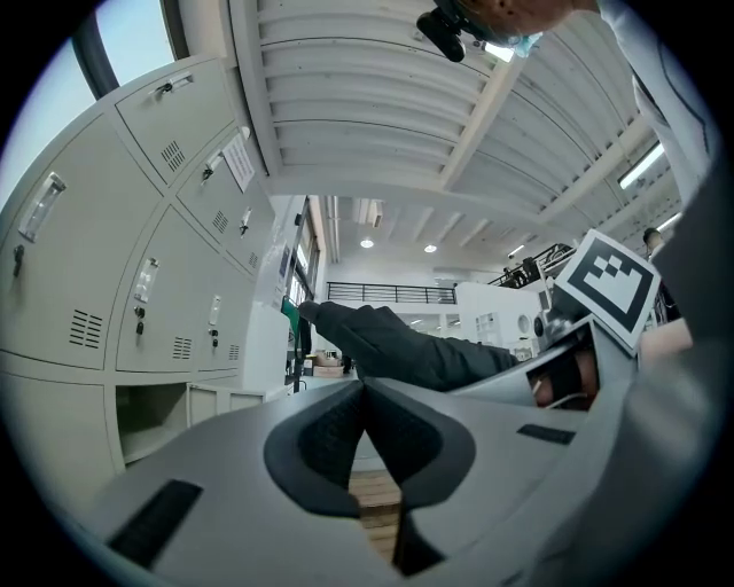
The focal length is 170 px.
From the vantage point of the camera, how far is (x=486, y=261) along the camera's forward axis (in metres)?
5.70

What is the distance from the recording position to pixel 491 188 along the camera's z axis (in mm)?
1636

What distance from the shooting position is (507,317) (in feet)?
12.26

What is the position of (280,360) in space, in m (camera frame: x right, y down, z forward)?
(-0.573, 0.462, 1.038)

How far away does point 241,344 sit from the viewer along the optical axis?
0.67 m

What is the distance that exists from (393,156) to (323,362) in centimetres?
447.1

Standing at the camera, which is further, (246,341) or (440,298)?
(440,298)

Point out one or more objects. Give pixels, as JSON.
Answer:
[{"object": "umbrella", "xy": [401, 345]}]

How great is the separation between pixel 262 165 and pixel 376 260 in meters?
5.50

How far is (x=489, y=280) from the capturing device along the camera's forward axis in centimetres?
583.8

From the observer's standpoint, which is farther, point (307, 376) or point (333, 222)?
point (333, 222)

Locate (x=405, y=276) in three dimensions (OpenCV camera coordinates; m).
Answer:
(1.475, -0.551, 6.463)

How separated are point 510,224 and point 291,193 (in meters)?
2.67

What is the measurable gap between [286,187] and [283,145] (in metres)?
0.44

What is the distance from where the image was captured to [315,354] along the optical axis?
4.36m

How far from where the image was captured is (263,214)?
80.0cm

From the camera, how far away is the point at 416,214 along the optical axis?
460.3cm

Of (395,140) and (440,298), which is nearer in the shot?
(395,140)
